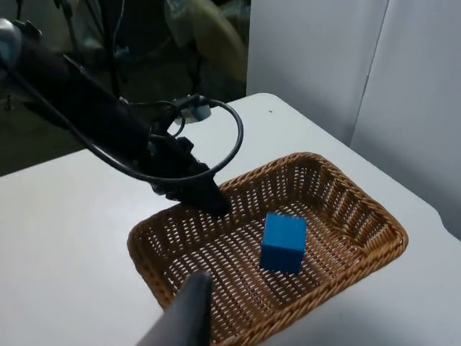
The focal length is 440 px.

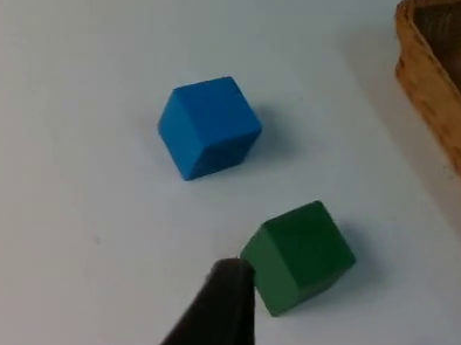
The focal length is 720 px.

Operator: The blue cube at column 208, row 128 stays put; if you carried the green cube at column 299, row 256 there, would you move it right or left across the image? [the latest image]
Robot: left
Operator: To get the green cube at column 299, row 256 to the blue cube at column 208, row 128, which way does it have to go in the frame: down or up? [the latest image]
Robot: up
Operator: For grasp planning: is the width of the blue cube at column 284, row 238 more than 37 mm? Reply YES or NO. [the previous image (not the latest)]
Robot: YES
